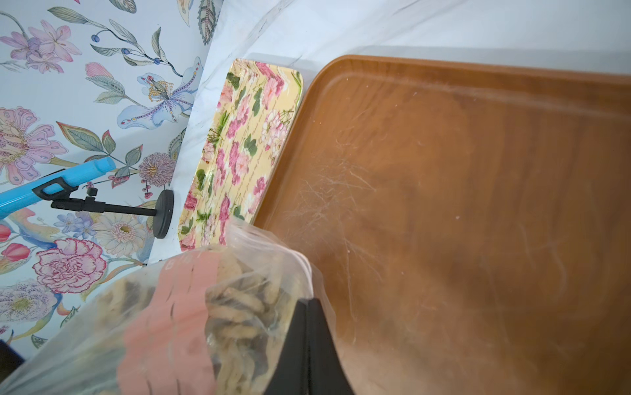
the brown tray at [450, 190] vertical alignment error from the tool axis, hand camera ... Up 37 millimeters.
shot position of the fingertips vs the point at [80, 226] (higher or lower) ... Lower.
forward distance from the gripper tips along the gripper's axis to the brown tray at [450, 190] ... 38 millimeters.
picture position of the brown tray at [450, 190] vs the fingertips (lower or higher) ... Higher.
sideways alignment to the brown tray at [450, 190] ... Right 72 millimeters.
